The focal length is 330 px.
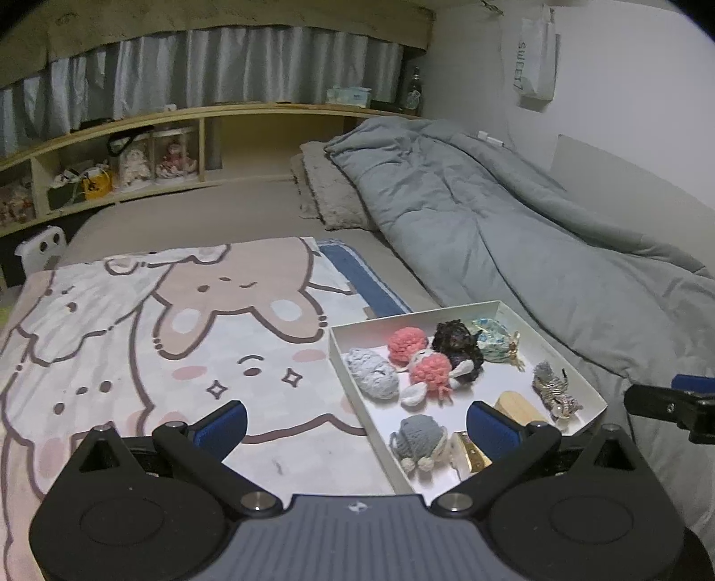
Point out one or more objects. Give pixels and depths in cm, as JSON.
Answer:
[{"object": "tray", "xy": [420, 315], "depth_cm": 49.7}, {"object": "folded blue towel", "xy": [357, 277], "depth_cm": 64.7}, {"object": "cartoon-print blanket", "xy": [178, 339], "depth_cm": 45.3}, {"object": "low wooden shelf", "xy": [133, 120], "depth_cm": 78.0}, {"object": "grey crochet toy", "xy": [418, 439], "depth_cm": 31.7}]

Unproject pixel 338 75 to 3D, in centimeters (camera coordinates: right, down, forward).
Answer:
(-8.9, -114.5, 119.8)

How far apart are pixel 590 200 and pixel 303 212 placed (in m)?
0.895

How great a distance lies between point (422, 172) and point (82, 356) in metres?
0.887

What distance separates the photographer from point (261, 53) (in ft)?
3.373

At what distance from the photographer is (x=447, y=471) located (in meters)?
0.334

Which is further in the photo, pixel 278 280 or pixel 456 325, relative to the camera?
pixel 278 280

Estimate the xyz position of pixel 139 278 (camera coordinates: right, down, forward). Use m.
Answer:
(-0.442, -0.099, 0.565)

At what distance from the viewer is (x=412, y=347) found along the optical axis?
44.7 centimetres

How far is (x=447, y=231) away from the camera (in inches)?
27.39

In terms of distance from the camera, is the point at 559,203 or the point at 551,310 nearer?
the point at 551,310

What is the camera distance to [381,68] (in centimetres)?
124.7

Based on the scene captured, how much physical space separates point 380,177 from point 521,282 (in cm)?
48.5

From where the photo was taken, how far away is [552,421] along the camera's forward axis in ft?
1.297

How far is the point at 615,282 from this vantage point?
0.478m

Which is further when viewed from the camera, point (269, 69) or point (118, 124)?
point (269, 69)

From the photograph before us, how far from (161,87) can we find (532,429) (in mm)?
1606

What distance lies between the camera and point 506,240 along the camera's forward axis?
0.602m
